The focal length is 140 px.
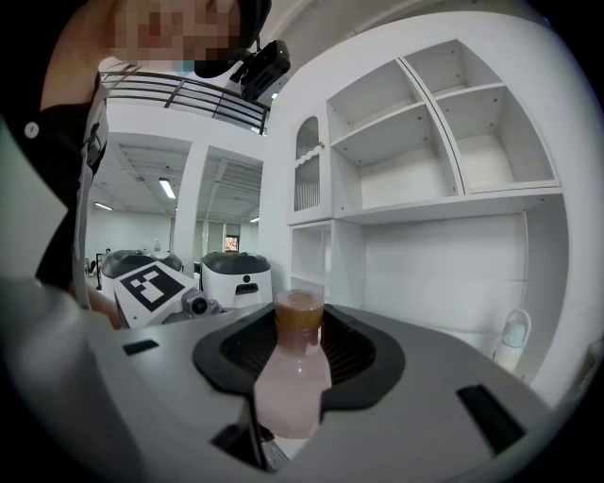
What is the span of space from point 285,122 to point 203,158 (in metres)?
1.069

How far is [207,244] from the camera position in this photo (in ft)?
15.514

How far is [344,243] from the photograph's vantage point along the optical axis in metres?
0.560

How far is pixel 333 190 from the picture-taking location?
1.724ft

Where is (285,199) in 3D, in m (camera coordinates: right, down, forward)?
(-0.151, -0.375, 1.274)

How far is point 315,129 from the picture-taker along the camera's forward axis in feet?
1.954

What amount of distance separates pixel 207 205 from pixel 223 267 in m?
4.086

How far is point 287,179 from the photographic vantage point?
127.2cm

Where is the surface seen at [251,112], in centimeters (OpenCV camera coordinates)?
(-85.2, -215.8, 186.0)

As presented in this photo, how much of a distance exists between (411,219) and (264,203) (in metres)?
1.511

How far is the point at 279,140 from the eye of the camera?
1469mm

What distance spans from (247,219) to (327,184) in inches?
206.00

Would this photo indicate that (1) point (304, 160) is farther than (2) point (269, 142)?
No

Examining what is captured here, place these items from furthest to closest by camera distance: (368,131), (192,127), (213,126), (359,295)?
(213,126), (192,127), (359,295), (368,131)

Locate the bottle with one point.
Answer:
(291, 377)

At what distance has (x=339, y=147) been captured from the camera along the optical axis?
0.539 metres

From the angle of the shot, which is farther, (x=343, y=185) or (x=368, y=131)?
(x=343, y=185)

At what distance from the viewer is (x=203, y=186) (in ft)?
8.960
